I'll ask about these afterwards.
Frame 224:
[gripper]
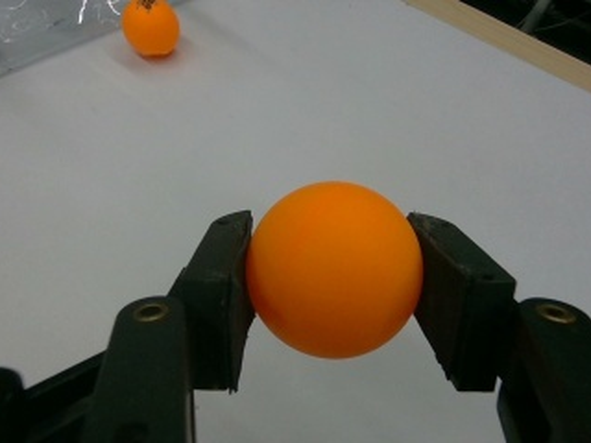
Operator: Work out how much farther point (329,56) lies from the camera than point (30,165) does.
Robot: 0.091 metres.
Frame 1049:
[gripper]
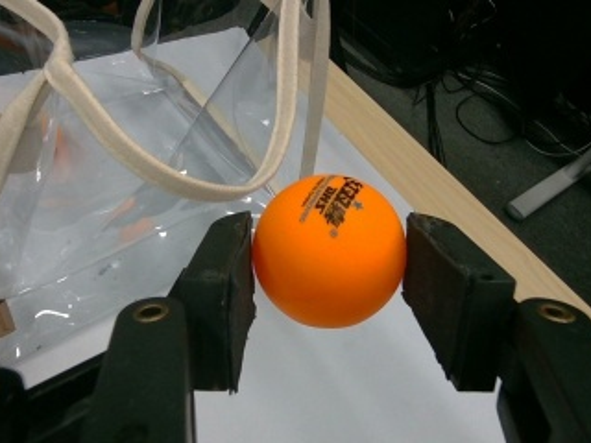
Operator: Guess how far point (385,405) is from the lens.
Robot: It's about 0.279 metres away.
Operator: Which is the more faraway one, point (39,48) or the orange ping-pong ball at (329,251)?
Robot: Point (39,48) is the more distant one.
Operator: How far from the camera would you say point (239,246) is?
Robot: Roughly 0.084 metres.
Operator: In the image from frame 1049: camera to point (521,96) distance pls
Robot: Approximately 1.520 metres.
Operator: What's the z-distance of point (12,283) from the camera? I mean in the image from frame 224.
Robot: About 0.198 metres from the camera.
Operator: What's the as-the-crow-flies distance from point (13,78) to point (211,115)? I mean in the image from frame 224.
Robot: Just about 0.140 metres.
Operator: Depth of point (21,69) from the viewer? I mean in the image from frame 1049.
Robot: 0.373 metres or so.
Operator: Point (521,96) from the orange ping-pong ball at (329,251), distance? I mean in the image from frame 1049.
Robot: Somewhere around 1.740 metres.
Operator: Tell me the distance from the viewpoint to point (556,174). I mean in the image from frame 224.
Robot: Somewhere near 0.280 metres.
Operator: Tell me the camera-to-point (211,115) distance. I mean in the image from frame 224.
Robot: 0.277 metres.
